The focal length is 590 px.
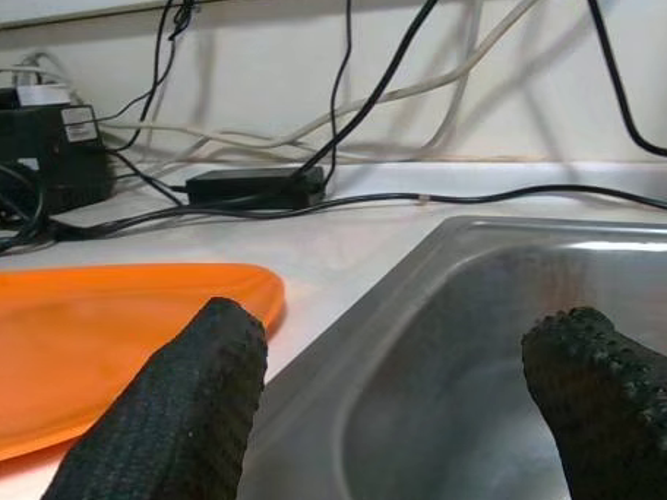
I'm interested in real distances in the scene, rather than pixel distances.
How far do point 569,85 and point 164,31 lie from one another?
16.97 inches

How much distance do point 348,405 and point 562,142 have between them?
378 mm

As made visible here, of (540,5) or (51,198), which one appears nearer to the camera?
(540,5)

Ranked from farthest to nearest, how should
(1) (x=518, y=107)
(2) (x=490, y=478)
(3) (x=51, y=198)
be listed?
1. (3) (x=51, y=198)
2. (1) (x=518, y=107)
3. (2) (x=490, y=478)

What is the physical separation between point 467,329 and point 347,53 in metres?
0.31

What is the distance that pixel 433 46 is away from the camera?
538mm

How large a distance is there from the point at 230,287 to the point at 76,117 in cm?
42.7

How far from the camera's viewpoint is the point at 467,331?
39.0 cm

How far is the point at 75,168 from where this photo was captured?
0.67 metres

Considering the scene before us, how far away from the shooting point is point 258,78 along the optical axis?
621 mm

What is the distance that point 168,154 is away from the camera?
0.70m

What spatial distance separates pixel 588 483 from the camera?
0.08 metres

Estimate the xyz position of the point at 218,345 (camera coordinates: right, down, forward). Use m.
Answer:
(-0.016, 0.014, 0.084)

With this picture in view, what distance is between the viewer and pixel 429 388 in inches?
13.37

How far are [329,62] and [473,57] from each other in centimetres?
17.0

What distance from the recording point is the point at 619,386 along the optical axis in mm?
73

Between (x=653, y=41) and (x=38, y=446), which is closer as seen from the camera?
(x=38, y=446)

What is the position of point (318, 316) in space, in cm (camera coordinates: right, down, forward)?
(-0.8, 3.8, 33.2)

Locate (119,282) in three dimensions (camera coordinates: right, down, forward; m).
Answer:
(-0.138, 0.022, 0.383)

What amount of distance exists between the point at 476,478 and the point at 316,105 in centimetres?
38.3

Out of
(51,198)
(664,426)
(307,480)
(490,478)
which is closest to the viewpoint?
(664,426)

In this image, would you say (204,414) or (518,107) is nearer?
(204,414)

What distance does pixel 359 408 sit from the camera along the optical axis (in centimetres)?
25.1
